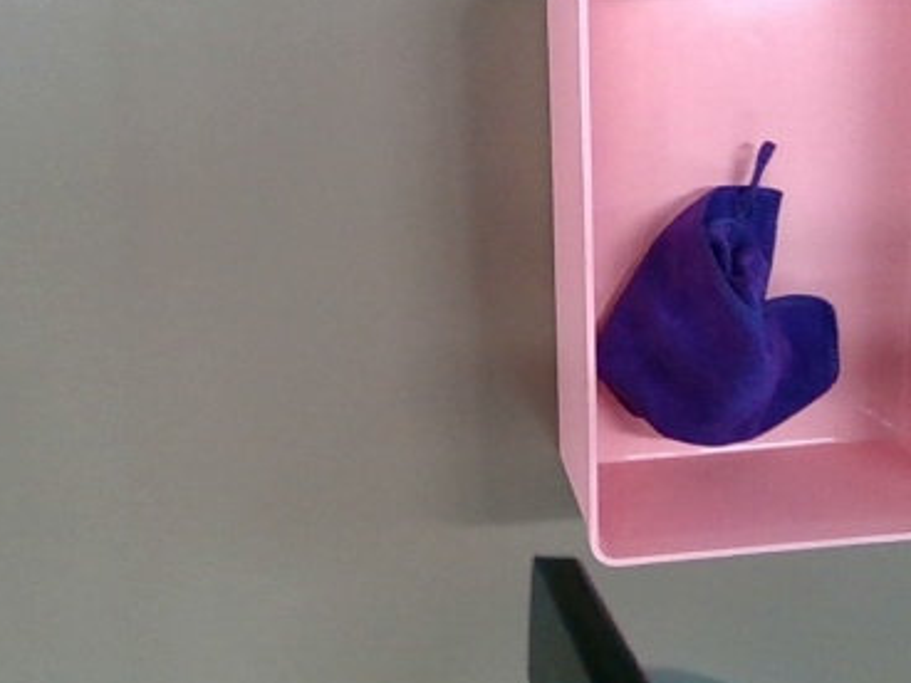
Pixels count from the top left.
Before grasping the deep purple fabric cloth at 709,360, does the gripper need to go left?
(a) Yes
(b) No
b
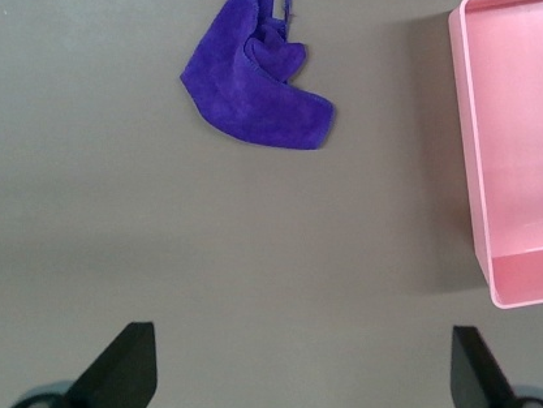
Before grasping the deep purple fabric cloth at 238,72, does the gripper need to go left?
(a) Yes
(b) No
a
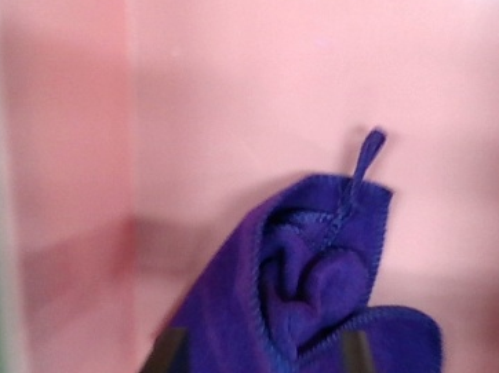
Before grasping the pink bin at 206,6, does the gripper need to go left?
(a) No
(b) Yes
b
